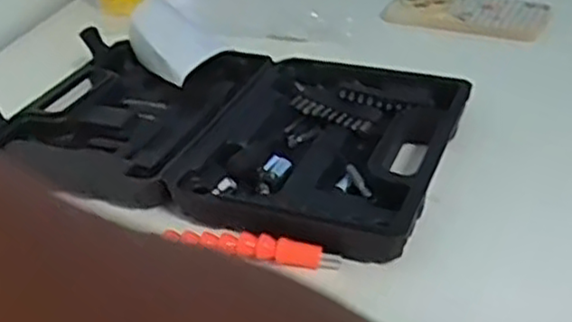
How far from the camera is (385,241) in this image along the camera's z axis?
1.409 feet

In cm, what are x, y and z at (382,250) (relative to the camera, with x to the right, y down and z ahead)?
(5.9, 5.5, 43.5)

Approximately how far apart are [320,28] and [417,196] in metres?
0.35

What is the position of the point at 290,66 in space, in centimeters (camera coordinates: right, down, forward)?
(0.4, -8.4, 64.3)

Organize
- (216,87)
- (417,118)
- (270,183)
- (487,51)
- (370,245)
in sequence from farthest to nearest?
(487,51), (216,87), (417,118), (270,183), (370,245)

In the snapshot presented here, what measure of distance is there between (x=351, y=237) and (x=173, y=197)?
13.0 cm

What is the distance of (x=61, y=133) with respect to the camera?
22.97 inches

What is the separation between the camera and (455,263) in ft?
3.69

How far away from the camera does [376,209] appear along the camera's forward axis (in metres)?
0.46

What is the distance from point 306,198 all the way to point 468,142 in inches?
20.02

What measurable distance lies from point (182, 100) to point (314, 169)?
0.578 ft

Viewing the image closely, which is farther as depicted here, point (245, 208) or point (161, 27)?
point (161, 27)

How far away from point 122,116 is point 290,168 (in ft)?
0.54

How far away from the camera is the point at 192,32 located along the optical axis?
66.7 centimetres

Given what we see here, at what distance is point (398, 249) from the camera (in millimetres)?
434

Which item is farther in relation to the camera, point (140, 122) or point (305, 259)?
point (140, 122)

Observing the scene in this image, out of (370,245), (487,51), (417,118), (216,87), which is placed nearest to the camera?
(370,245)

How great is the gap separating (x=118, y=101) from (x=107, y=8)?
0.26 metres

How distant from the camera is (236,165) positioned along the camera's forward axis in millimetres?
514

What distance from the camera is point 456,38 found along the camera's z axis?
2.511ft

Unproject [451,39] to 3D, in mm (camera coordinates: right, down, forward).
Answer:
(176, -129, 772)

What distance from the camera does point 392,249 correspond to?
434mm

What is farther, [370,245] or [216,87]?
[216,87]
